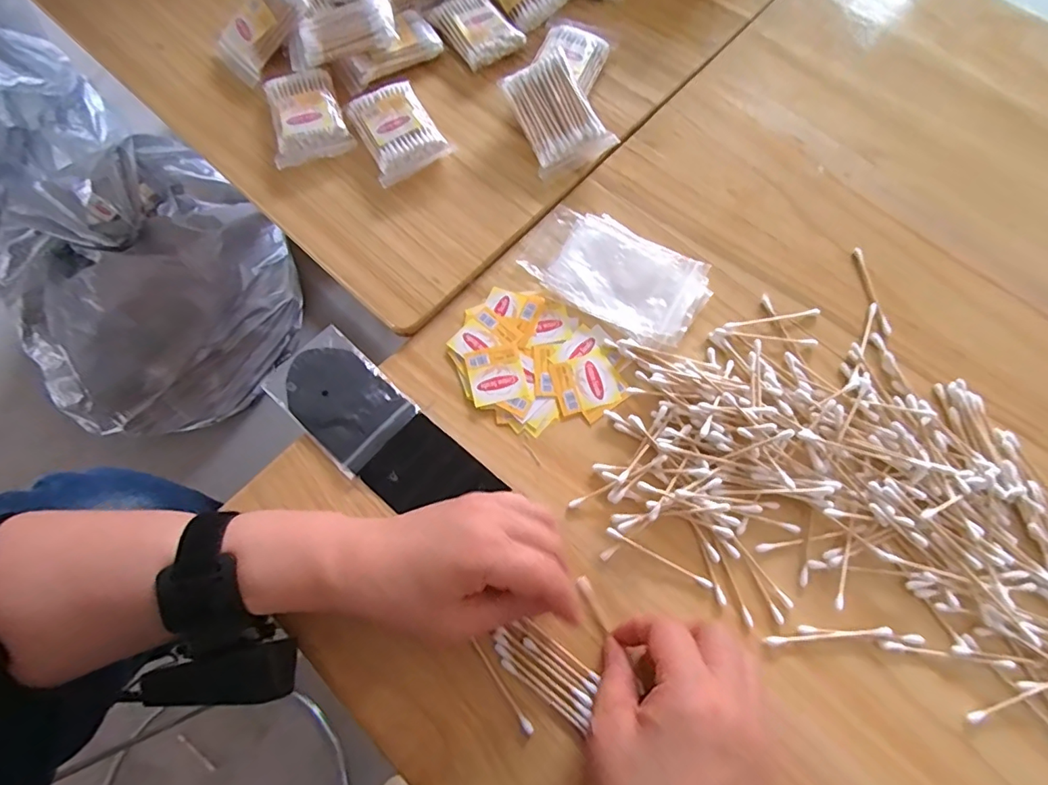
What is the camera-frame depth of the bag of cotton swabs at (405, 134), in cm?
42.9
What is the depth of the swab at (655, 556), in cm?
32.6
